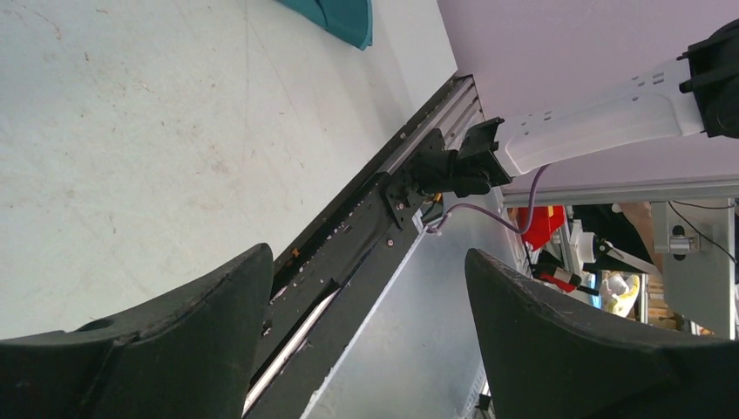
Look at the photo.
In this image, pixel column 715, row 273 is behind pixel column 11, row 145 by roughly 60.7 cm.
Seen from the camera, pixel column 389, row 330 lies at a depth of 51.8 cm.
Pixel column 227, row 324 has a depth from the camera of 10.4 cm.
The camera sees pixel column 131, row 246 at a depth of 27.7 cm.
